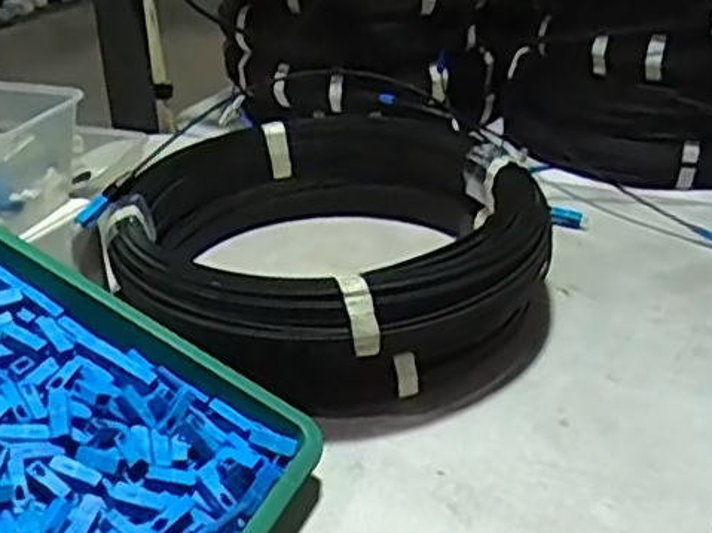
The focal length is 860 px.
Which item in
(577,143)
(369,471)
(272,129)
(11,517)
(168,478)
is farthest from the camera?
(577,143)

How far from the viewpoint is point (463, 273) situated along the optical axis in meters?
0.500

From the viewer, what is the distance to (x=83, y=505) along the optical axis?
15.88 inches

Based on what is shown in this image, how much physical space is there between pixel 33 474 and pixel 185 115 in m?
0.658

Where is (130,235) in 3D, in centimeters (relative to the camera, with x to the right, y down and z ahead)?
(-14.5, -2.0, 55.1)

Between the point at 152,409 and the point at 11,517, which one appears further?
the point at 152,409

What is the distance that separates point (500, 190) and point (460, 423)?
0.198 meters

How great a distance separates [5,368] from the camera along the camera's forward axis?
1.456 feet

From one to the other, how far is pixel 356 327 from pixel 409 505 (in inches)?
3.83

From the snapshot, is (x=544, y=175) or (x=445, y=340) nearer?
(x=445, y=340)

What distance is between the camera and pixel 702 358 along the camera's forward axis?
0.551 m

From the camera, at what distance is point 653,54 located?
72.9 centimetres

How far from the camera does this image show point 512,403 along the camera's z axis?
52.3cm

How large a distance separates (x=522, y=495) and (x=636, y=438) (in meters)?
0.080

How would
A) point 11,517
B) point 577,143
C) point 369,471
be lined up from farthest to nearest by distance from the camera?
1. point 577,143
2. point 369,471
3. point 11,517

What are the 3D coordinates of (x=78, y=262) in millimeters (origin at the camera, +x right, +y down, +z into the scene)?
(-189, -3, 586)

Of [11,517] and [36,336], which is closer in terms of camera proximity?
[11,517]

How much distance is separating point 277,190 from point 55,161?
0.195 m

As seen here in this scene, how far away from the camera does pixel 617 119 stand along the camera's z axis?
75.3 centimetres

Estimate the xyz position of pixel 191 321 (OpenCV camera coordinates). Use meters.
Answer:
(-0.095, 0.032, 0.495)

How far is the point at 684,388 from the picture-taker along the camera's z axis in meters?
0.525

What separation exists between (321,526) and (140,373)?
0.409ft

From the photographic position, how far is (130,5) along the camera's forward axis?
0.886 m
